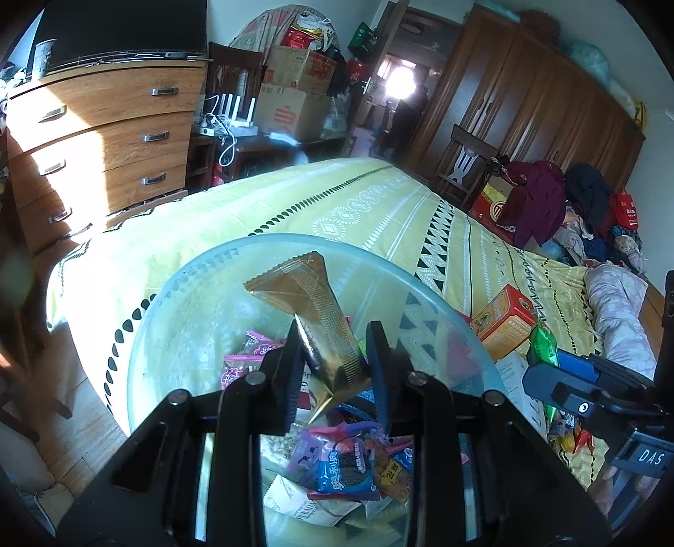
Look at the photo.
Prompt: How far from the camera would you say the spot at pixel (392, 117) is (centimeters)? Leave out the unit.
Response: 210

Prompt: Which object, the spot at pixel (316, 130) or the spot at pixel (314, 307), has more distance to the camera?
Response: spot at pixel (316, 130)

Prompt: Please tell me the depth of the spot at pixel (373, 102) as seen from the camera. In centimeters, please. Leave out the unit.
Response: 209

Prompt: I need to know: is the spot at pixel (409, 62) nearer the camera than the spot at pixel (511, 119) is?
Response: nope

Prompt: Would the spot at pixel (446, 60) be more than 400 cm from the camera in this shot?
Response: nope

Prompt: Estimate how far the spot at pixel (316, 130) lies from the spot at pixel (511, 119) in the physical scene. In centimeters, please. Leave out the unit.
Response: 154

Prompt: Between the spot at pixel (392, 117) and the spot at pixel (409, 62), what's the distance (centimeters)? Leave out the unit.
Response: 64

